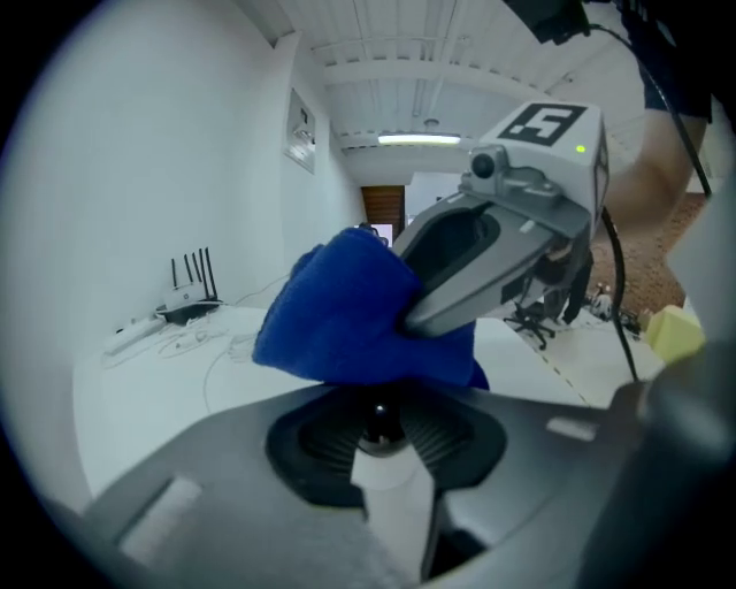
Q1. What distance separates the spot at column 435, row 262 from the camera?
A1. Approx. 5.5 inches

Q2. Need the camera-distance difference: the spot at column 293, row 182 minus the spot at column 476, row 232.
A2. Approx. 35.2 inches

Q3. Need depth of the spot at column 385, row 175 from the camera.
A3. Approx. 133.0 inches

